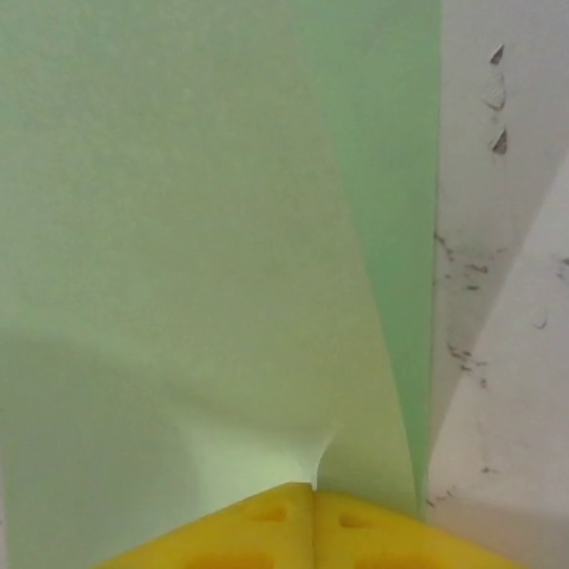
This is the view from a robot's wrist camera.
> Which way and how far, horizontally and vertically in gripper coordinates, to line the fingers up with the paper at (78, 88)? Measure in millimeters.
36 mm left / 60 mm up
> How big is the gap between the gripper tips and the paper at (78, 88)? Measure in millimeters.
Approximately 74 mm
